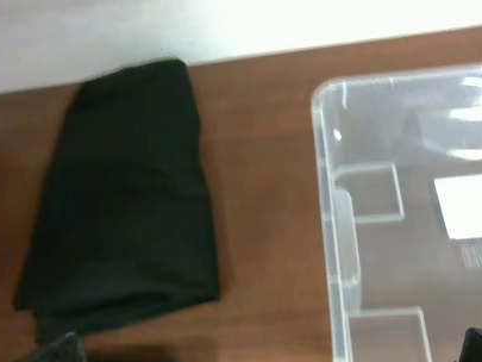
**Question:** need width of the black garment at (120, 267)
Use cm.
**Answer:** 19.5 centimetres

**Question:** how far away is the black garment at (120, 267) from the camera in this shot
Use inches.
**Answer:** 16.0 inches

